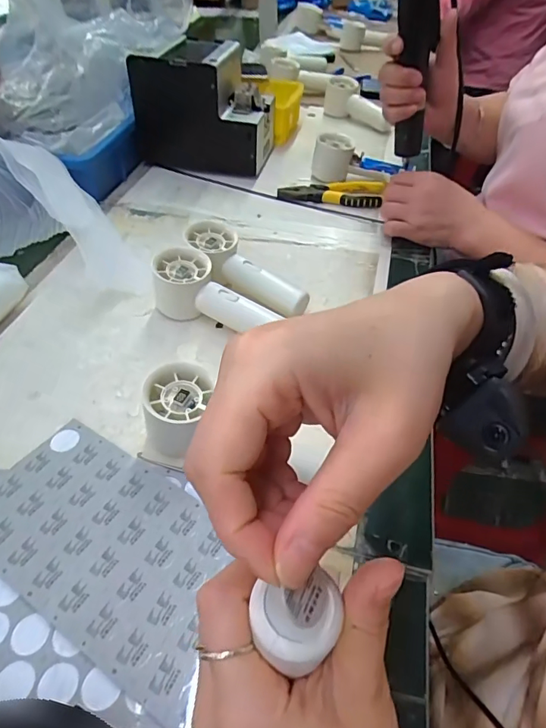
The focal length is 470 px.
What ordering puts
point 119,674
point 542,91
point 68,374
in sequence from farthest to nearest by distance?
point 542,91, point 68,374, point 119,674

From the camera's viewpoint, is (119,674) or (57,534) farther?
(57,534)

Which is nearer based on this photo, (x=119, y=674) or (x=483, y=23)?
(x=119, y=674)

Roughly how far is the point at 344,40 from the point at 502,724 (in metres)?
1.38

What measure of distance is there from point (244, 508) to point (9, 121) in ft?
2.35

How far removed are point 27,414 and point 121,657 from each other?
0.21m

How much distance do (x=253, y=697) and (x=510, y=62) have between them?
5.783ft

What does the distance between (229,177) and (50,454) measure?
492 millimetres

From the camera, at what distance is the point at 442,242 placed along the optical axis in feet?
1.86

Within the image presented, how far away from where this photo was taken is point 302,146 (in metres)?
0.76

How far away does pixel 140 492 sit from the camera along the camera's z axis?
34.2 cm

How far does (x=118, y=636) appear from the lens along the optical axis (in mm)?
281

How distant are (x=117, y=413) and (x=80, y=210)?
0.851 feet

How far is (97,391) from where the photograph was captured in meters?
0.41

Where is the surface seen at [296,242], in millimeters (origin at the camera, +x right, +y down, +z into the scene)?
(29, -151, 583)

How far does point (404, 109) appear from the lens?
549 millimetres

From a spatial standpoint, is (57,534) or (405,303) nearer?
(405,303)

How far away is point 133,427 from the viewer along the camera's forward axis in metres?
0.39

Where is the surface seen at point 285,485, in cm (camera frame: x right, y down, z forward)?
(0.5, 4.6, 17.8)

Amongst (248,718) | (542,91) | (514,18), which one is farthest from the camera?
(514,18)

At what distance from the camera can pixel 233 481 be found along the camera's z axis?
0.14 meters

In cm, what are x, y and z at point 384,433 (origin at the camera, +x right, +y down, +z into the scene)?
(3.4, 2.1, 14.5)

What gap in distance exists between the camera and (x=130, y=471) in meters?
0.35
